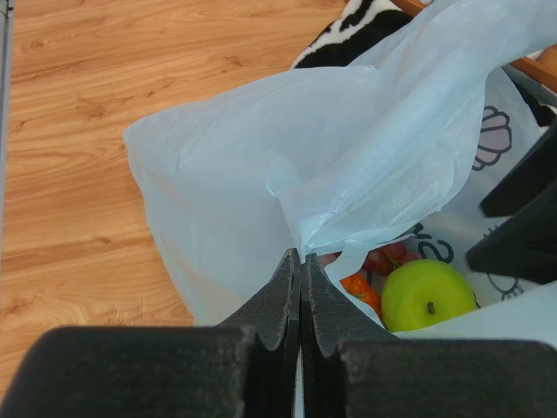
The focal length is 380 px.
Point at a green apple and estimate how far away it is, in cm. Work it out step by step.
Pixel: (428, 294)
Opposite edges: (381, 306), (464, 279)
Size in the image = sqrt((464 - 381)**2 + (306 - 279)**2) = 87 px
True size ~ 7.3 cm
Depth = focal length * true size / size in the image = 380 * 7.3 / 87 = 31.9 cm
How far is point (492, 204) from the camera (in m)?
0.246
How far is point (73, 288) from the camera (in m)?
0.391
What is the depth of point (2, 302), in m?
0.388
